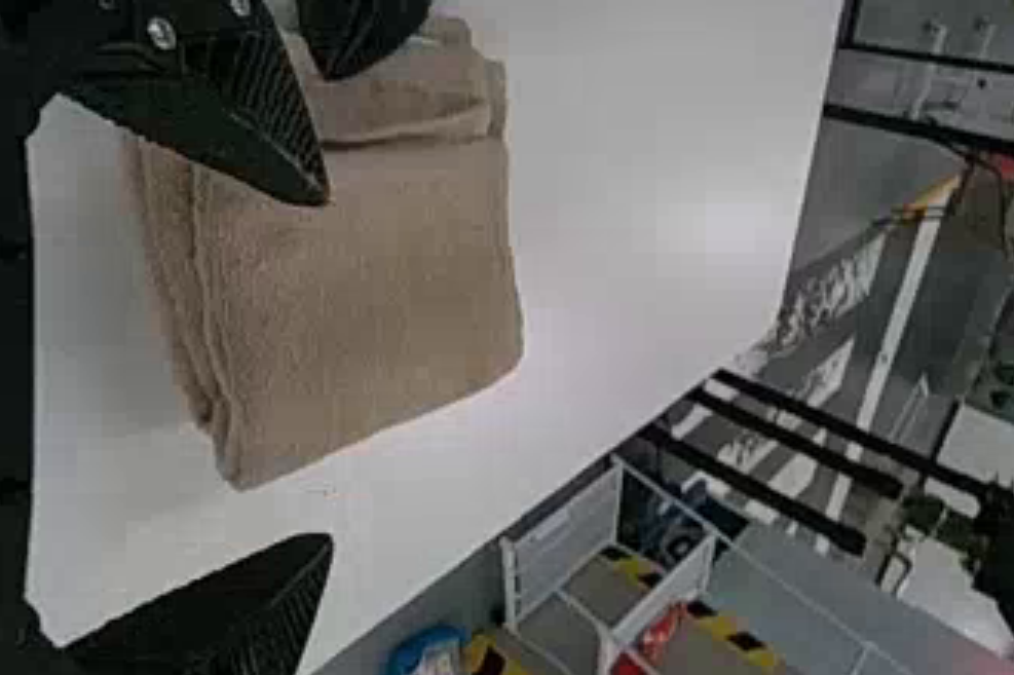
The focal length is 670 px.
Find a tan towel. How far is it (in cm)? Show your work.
Location: (340, 306)
Edges: (156, 283), (504, 220)
Size in the image = sqrt((504 - 156)^2 + (283 - 220)^2) = 354 px
Real size ≈ 17.3 cm
Depth = focal length * real size / size in the image = 670 * 17.3 / 354 = 32.7 cm
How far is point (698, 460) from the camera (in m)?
2.287
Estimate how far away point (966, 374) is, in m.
8.105
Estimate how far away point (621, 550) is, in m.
2.546
